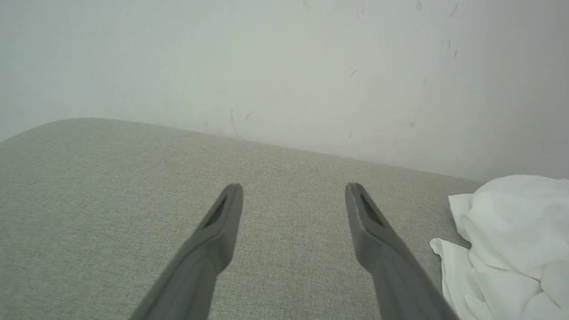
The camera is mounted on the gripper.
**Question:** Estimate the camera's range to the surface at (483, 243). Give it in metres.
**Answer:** ~0.236 metres.

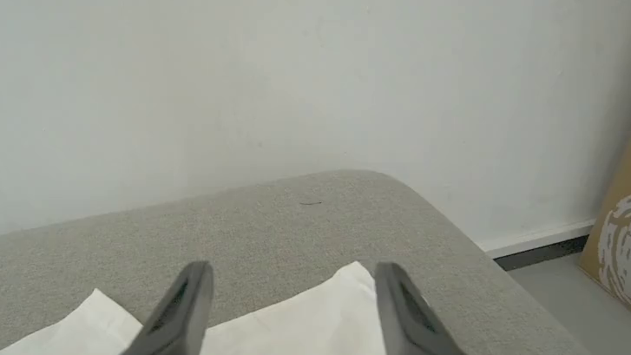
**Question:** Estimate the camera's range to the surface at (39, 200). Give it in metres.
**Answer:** ~0.508 metres.

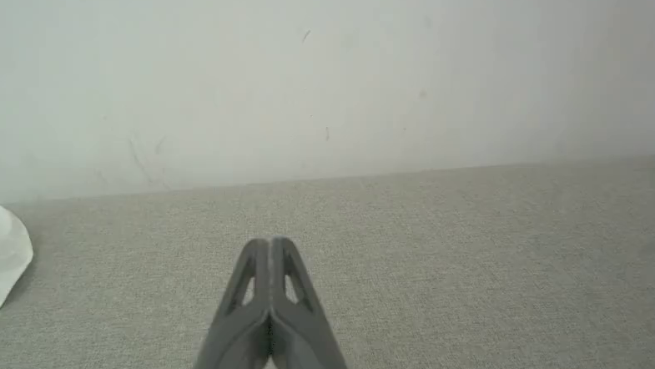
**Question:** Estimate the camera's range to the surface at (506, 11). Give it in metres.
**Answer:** ~0.516 metres.

